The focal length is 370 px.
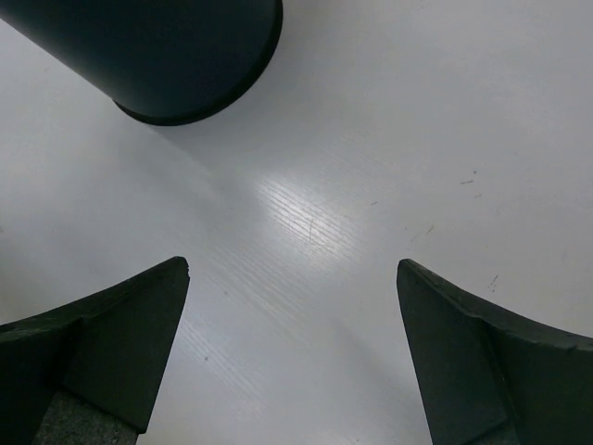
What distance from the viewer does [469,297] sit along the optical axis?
101 mm

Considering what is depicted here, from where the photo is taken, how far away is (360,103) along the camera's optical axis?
0.348m

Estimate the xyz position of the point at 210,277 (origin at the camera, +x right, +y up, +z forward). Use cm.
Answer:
(-9.0, -5.5, 34.9)

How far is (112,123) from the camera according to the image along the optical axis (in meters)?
0.420

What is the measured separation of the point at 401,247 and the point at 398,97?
141 mm

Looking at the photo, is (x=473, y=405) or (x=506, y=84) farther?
(x=506, y=84)

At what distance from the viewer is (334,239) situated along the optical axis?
32.7cm

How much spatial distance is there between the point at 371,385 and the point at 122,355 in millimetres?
243

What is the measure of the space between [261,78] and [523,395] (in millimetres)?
376

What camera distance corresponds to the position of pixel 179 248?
36.4cm

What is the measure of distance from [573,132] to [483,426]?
309 millimetres

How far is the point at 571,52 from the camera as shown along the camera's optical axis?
12.23 inches

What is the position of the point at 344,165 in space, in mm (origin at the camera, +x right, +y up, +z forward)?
(37, 51, 339)

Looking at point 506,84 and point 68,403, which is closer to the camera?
point 68,403

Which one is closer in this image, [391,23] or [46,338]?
[46,338]

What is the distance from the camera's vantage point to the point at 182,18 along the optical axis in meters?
0.285

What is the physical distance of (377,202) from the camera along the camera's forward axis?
1.064 feet

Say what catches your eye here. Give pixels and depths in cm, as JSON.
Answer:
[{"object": "bin", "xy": [175, 65], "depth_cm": 31.8}]
